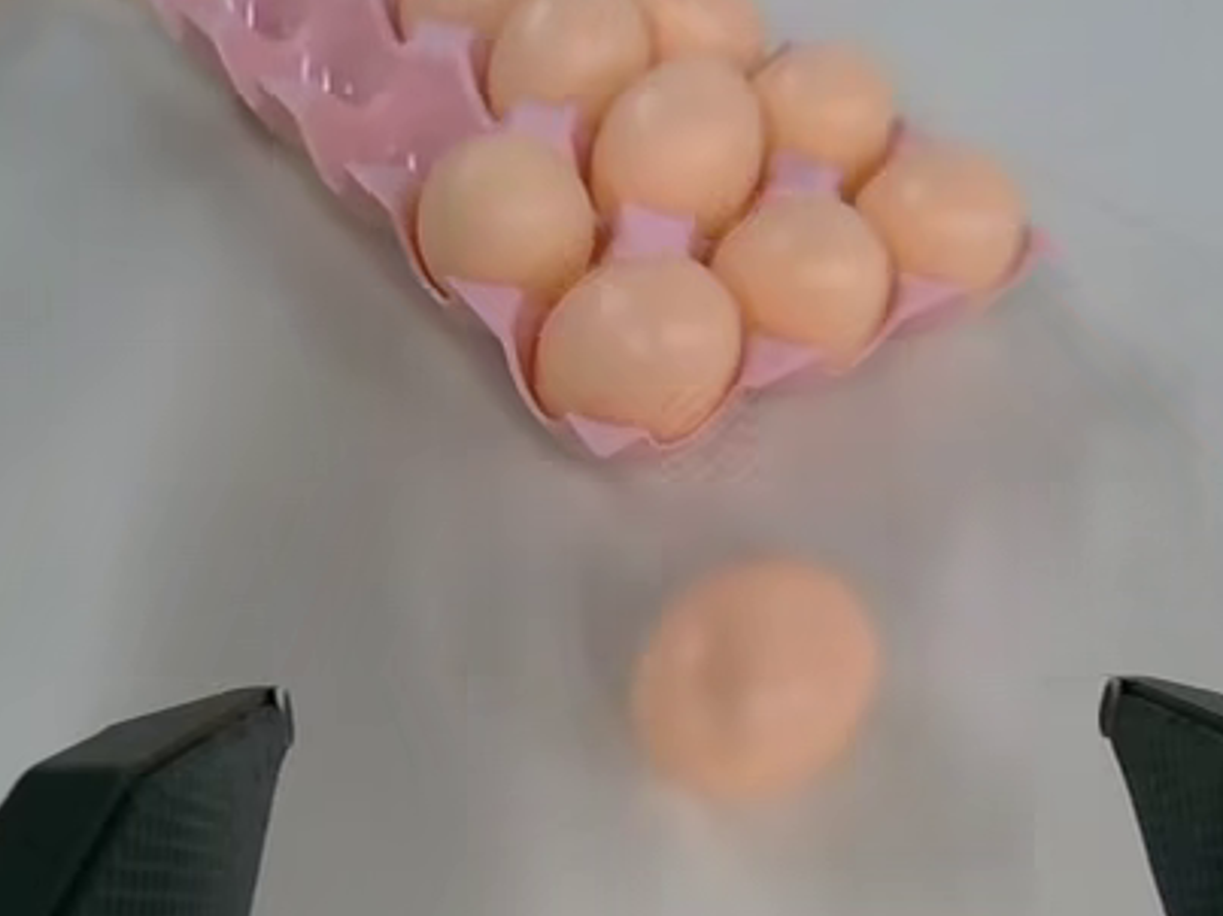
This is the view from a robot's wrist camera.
depth at the pale orange egg seen at 754,696:
20 cm.
the pink egg carton seen at 301,37 → the pale orange egg seen at 754,696 length:
24 cm.
the pale orange egg seen at 754,696 aperture needed:
4 cm.
the pink egg carton seen at 301,37 camera depth:
32 cm.
